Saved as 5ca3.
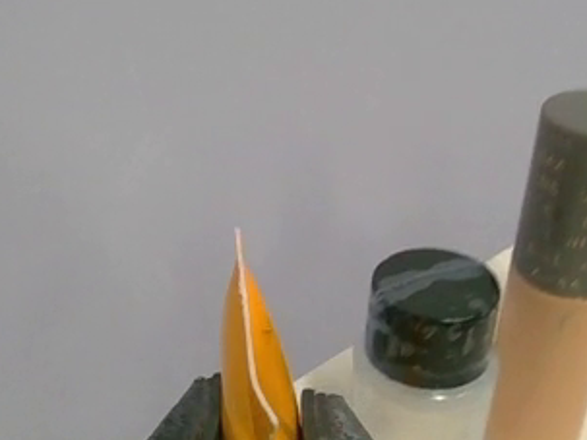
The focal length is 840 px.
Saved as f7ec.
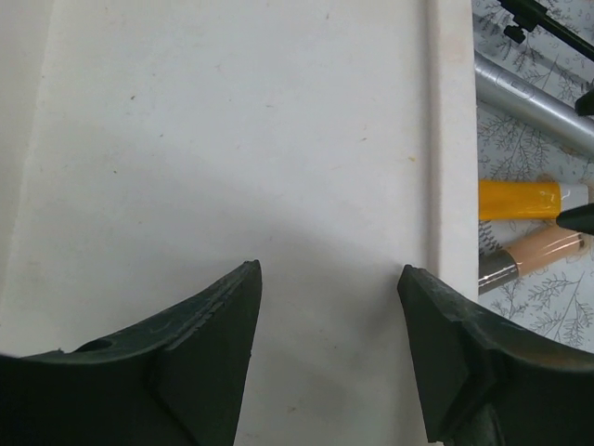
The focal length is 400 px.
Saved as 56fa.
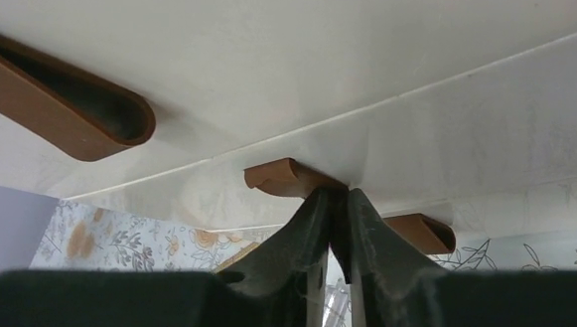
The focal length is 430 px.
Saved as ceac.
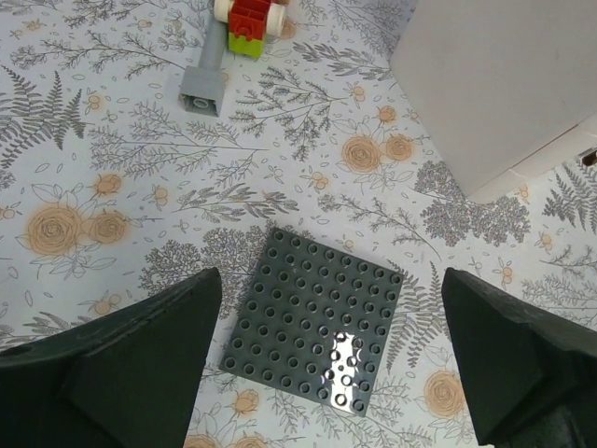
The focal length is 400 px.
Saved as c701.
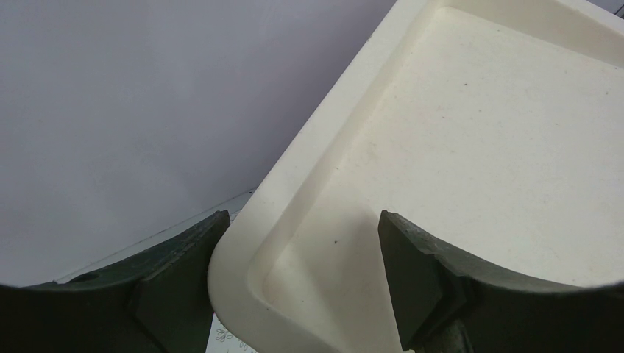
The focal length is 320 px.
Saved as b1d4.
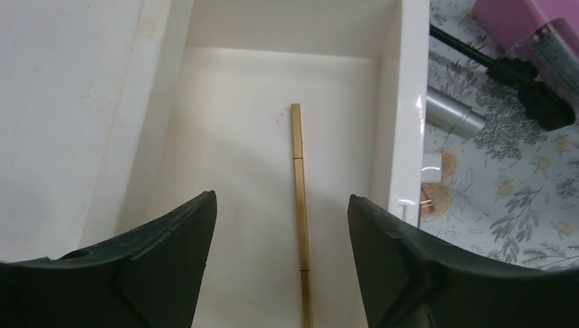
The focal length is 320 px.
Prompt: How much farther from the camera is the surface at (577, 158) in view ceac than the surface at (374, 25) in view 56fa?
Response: 0.351 m

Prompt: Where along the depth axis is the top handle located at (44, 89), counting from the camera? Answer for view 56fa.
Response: 0.083 m

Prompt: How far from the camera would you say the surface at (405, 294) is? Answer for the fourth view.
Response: 0.366 m

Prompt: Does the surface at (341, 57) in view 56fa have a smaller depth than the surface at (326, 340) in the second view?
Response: yep

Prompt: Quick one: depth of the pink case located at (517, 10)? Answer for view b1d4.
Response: 0.307 m

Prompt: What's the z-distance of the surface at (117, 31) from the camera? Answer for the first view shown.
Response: 0.387 m

